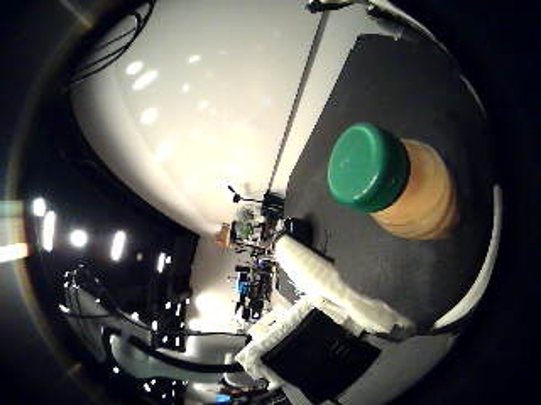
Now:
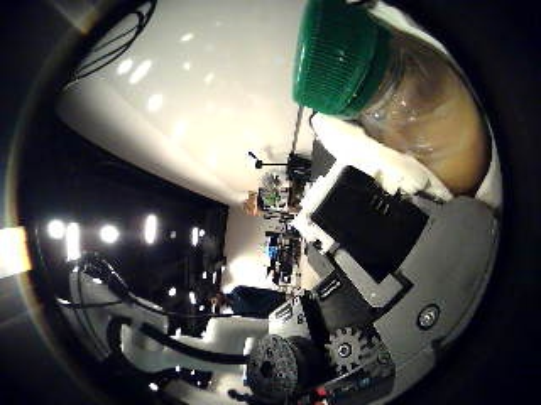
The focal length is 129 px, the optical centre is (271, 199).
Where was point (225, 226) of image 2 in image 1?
[193, 257]
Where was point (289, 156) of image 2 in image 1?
[265, 194]
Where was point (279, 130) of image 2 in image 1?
[260, 169]
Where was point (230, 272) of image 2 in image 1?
[195, 306]
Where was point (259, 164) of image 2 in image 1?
[237, 198]
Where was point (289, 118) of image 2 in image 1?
[271, 160]
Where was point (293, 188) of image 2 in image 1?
[266, 223]
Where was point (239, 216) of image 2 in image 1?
[209, 248]
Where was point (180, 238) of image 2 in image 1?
[146, 261]
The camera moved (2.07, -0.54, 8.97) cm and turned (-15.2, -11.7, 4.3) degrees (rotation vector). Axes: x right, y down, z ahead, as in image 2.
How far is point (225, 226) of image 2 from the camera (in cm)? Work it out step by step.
Same point in image 1: (193, 257)
Lens distortion: too large to triangulate
Depth ≈ 677.4 cm
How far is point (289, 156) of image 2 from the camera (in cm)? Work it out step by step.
Same point in image 1: (265, 194)
Lens distortion: small
Corrected for the turn = (265, 194) rotated by (15.2, 11.7, -4.3) degrees = (290, 158)
Disparity in y = 158 - 156 = 2 px, too small to triangulate
Depth ≈ 125.8 cm
